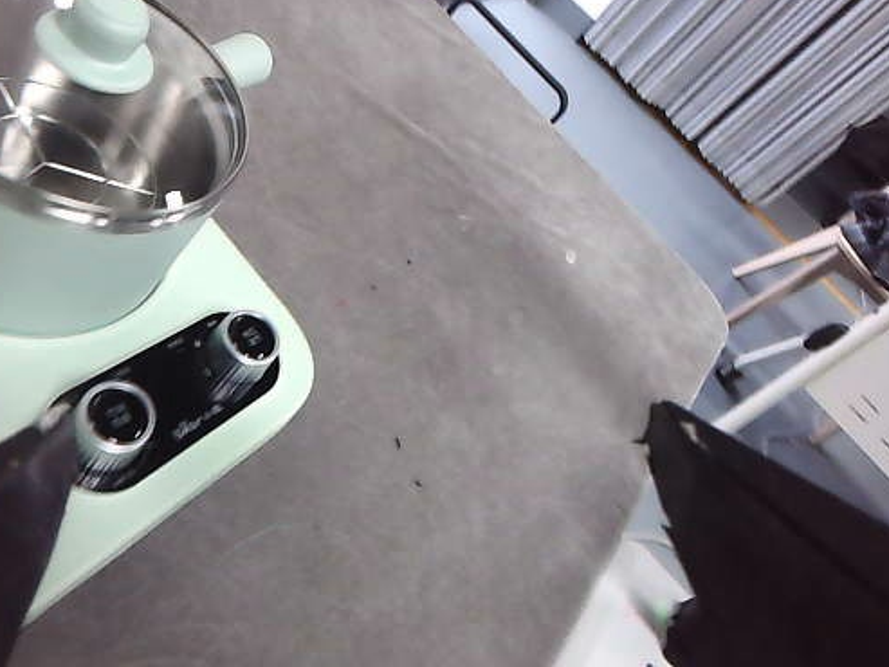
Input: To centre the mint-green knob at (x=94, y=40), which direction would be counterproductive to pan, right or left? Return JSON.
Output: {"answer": "right"}
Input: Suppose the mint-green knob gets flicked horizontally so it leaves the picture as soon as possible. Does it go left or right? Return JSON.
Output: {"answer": "left"}
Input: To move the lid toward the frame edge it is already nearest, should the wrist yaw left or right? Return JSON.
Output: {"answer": "right"}
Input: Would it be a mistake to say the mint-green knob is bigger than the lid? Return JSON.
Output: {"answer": "yes"}
